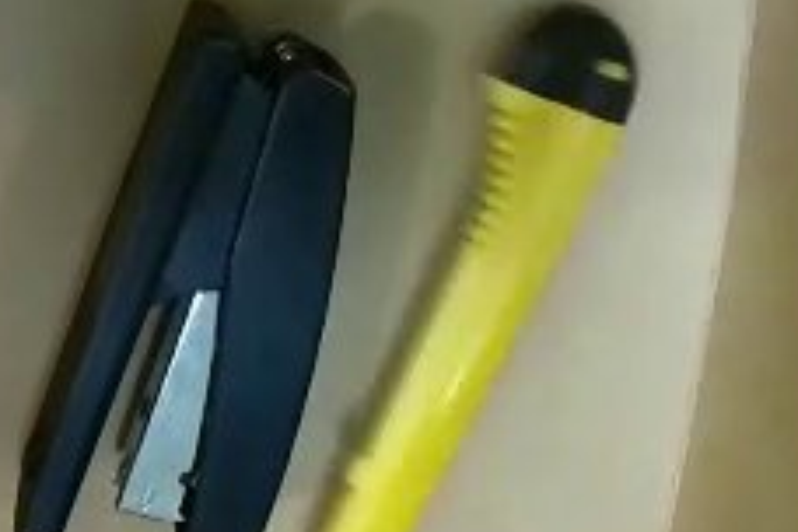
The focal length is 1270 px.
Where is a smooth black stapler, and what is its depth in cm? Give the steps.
Pixel: (222, 225)
Edge pixels: (91, 264), (317, 339)
Size in pixels = √((317 - 91)² + (339 - 264)²) = 238 px
True size ≈ 4.8 cm
Depth = focal length · true size / size in pixels = 1270 · 4.8 / 238 = 25.6 cm
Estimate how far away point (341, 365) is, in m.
0.29
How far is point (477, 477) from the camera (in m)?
0.30
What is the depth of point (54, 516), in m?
0.27
